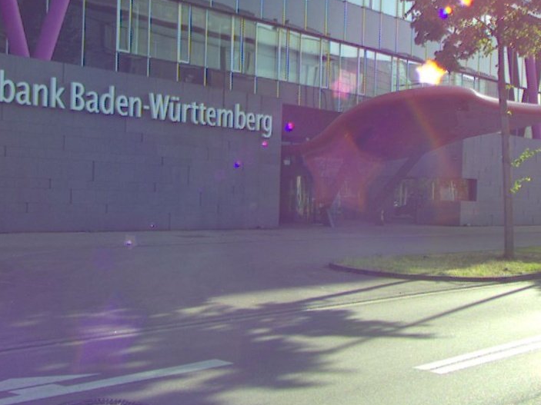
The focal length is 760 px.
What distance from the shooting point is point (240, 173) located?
27.9 meters

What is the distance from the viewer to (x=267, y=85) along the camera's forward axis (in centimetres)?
3040

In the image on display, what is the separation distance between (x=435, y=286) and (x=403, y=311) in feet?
10.6

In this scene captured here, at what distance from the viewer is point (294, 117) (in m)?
32.6

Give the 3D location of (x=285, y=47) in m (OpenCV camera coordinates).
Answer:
(0.56, -6.12, 31.52)

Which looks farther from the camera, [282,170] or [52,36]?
[282,170]

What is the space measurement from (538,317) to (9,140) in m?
15.2

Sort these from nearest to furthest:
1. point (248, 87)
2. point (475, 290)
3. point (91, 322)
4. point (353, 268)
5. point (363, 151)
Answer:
point (91, 322)
point (475, 290)
point (353, 268)
point (248, 87)
point (363, 151)

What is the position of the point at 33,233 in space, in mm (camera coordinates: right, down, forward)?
(-6603, 824, 20690)

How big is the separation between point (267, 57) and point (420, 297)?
1996cm

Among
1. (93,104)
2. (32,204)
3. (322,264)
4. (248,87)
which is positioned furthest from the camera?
(248,87)

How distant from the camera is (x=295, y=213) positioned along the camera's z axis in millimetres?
34978

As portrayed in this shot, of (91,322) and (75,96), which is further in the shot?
(75,96)

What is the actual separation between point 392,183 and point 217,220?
470 inches

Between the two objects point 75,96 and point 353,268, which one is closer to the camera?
point 353,268

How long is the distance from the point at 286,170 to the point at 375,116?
561cm

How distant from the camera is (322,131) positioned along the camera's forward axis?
104 ft

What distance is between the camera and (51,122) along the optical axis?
21.8 meters

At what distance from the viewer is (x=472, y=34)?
64.6 feet

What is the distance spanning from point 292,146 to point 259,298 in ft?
73.3

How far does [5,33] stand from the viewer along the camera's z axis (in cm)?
2102

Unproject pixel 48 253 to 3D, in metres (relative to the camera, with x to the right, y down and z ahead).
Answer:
(-4.80, 1.08, 16.06)

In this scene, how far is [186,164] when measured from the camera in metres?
25.8
